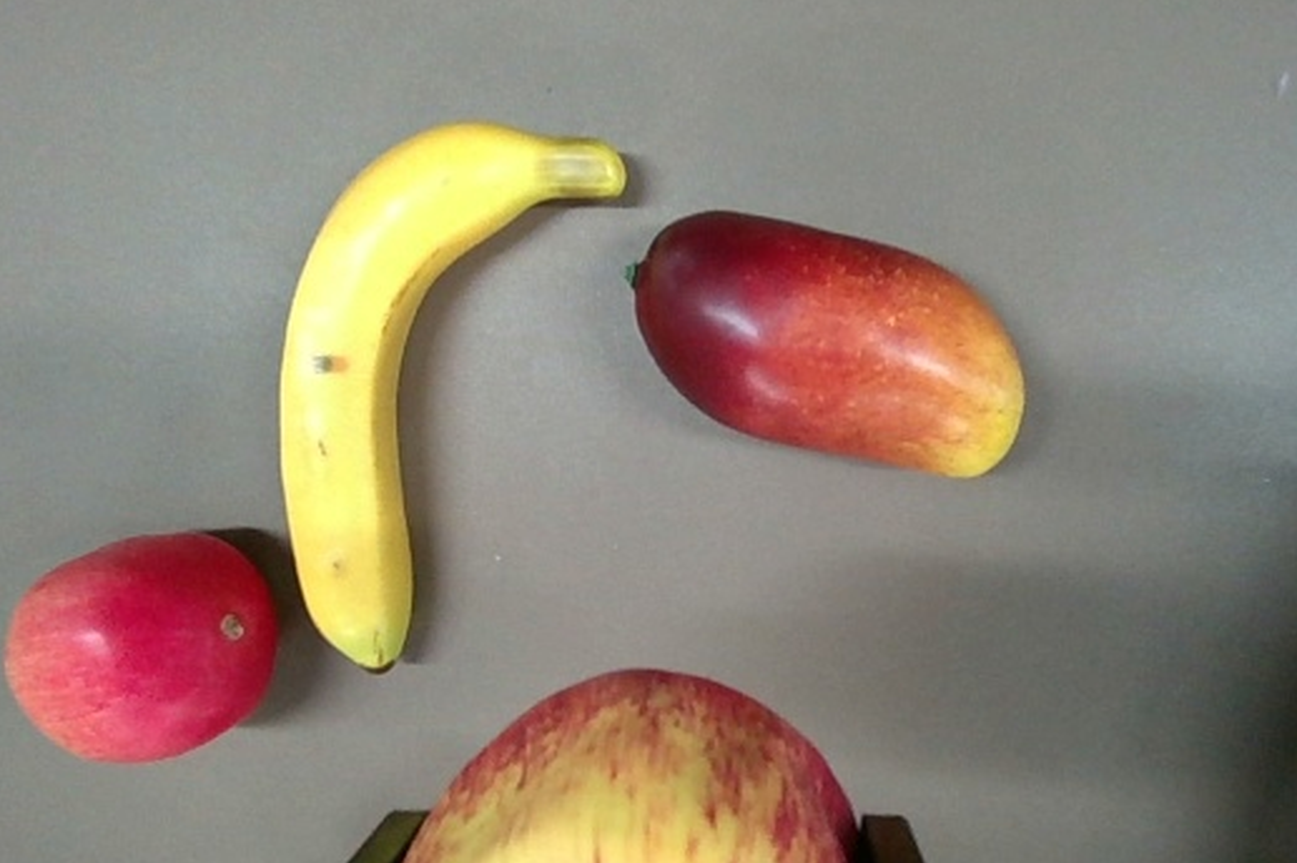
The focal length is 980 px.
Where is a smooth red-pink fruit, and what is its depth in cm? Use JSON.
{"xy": [144, 643], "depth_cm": 29.5}
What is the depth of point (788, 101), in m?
0.311
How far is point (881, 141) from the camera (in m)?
0.309
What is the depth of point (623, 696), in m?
0.139
